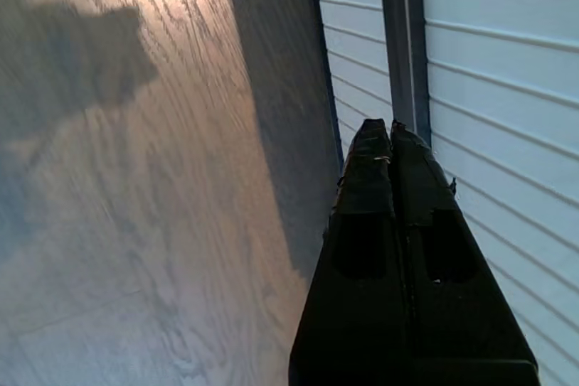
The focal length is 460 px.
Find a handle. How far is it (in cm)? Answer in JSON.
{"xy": [401, 11], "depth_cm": 23.9}
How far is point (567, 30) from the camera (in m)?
0.170
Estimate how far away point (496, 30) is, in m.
0.200
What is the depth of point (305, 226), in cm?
59.0
